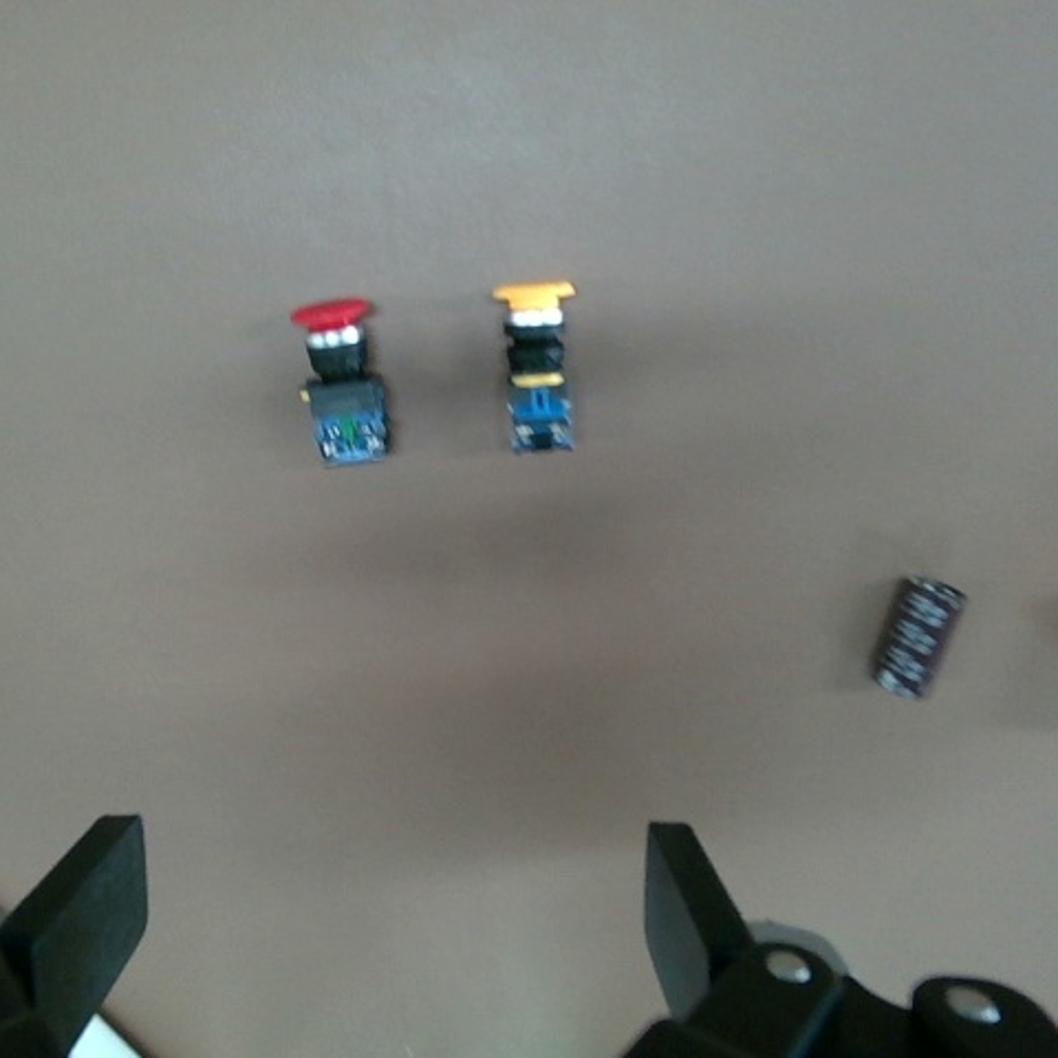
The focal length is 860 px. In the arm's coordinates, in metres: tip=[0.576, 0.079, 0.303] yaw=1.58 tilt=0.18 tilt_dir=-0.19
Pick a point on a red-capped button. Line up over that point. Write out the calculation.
Red-capped button: at (338, 314)
Where the gripper would land: (453, 478)
Gap right in the image ~ -0.053 m
Gap up in the image ~ 0.087 m
Image right, in the arm's axes = (cos(yaw), sin(yaw)) = (cos(1.58), sin(1.58)) = (-0.009, 1.000)
Image up, in the arm's axes = (-sin(yaw), cos(yaw)) = (-1.000, -0.009)
Move = gap right * image right + gap up * image up = -0.053 * (-0.009, 1.000) + 0.087 * (-1.000, -0.009) = (-0.087, -0.054) m
New position = tip + move = (0.576, 0.079) + (-0.087, -0.054) = (0.489, 0.025) m
Length of the move = sqrt((-0.087)**2 + (-0.054)**2) = 0.102 m
Lined up before the move (within 0.02 m)? 0.102 >= 0.02, so no
